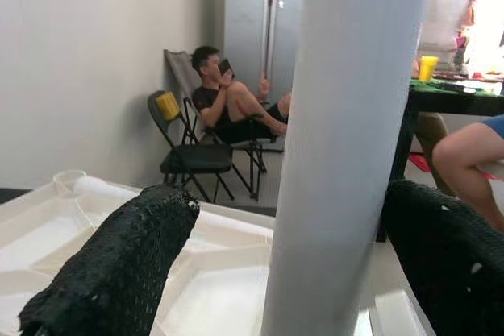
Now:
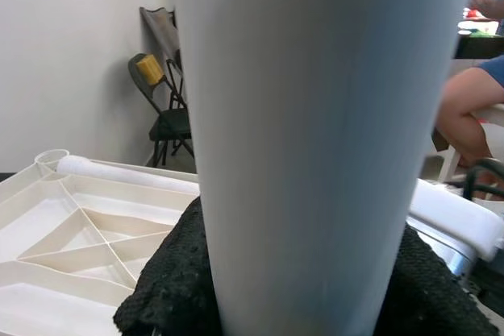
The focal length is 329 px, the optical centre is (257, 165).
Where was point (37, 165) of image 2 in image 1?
[54, 184]
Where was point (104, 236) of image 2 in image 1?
hidden
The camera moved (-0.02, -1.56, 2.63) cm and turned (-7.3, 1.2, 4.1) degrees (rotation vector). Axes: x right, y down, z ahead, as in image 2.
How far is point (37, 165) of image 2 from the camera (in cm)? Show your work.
Match in image 1: (54, 184)
Lens distortion: small
With the camera's turn undone = (54, 184) rotated by (7.3, -1.2, -4.1) degrees = (45, 157)
Shift in x = 45 − 37 = 8 px, too small to triangulate
Depth by eye ≈ 55.3 cm
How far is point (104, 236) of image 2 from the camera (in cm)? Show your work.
Match in image 1: hidden, so can't triangulate
Depth by eye ≈ 44.6 cm
